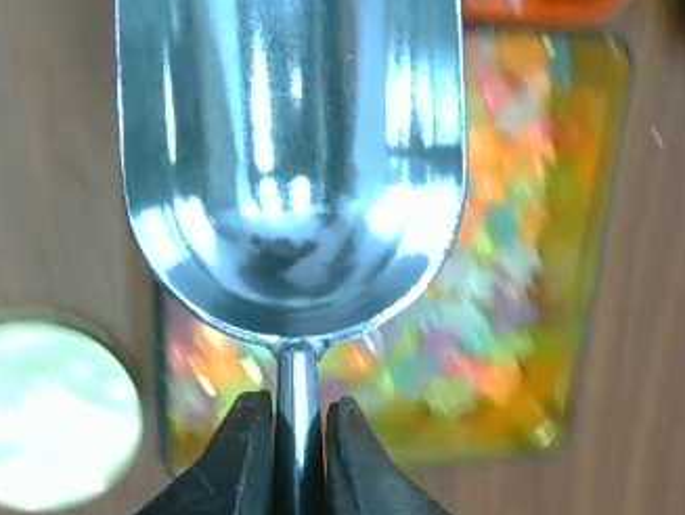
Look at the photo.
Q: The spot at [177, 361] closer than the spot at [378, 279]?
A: Nope.
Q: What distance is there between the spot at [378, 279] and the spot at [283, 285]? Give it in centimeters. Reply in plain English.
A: Best guess: 1.4 cm.
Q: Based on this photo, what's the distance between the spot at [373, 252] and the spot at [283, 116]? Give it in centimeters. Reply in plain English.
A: I'd say 2.3 cm.
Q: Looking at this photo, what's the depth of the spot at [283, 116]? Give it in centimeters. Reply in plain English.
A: Close to 11.0 cm.
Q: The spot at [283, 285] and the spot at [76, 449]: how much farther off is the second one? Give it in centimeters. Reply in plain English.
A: by 21.4 cm
